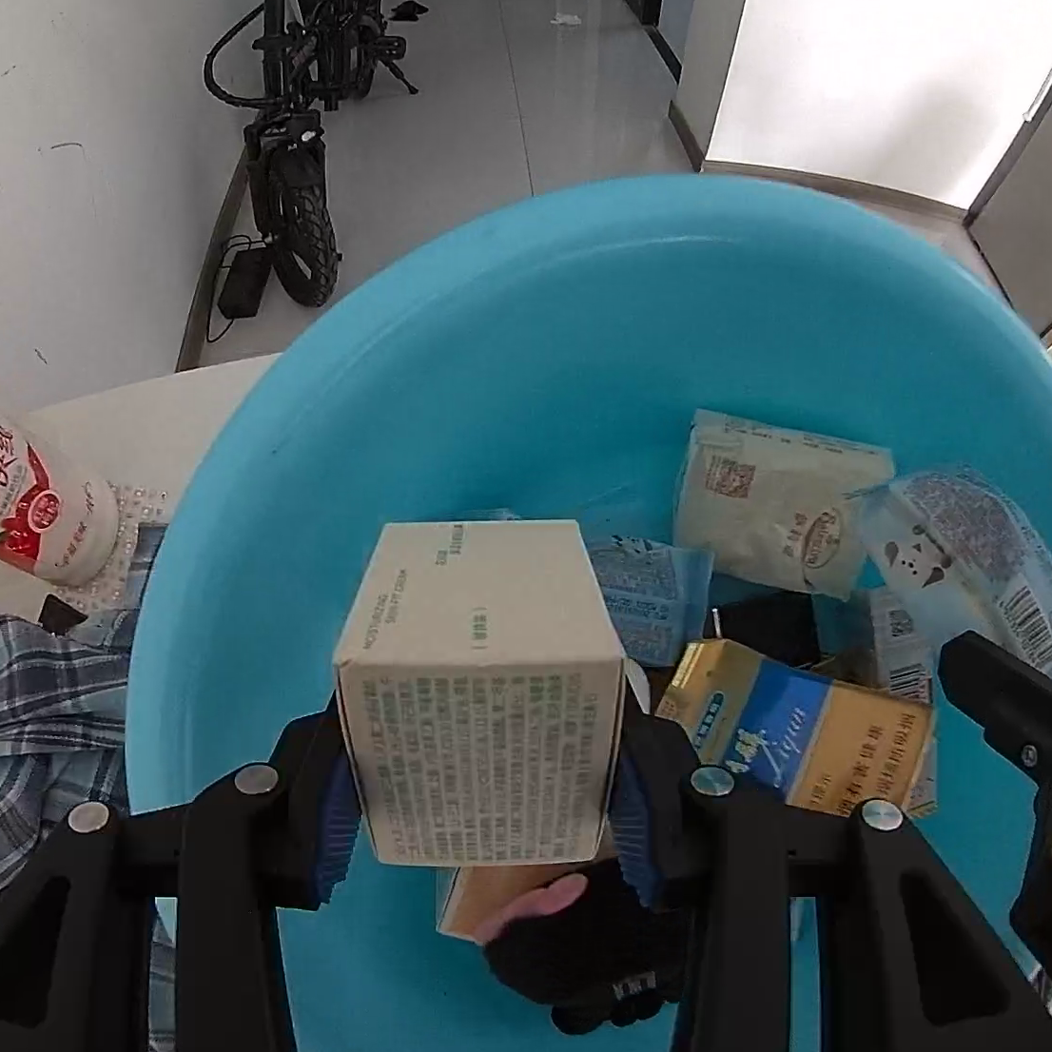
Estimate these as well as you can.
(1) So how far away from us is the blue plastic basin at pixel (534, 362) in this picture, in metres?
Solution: 0.145 m.
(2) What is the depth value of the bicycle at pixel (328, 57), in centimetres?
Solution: 106.7 cm.
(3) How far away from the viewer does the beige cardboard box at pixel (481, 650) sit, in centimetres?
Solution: 8.1 cm.
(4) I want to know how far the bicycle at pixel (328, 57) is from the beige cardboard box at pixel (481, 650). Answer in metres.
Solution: 1.563 m.
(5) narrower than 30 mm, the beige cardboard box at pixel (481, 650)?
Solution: No.
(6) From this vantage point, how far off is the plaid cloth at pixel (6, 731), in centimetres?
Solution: 16.7 cm.
